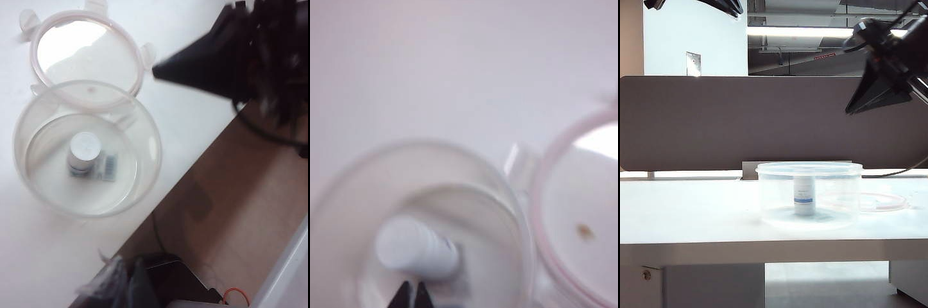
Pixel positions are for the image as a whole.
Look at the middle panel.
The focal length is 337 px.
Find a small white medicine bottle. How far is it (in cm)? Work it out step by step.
Location: (415, 248)
Edge pixels: (409, 275), (426, 225)
Span in the image = √((426 − 409)² + (275 − 225)²) = 53 px
Real span ≈ 3.2 cm
Distance from the camera = focal length × real span ÷ span in the image = 337 × 3.2 ÷ 53 = 20.3 cm
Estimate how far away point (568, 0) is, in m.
0.33
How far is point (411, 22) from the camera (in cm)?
40.5
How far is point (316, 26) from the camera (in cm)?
48.3
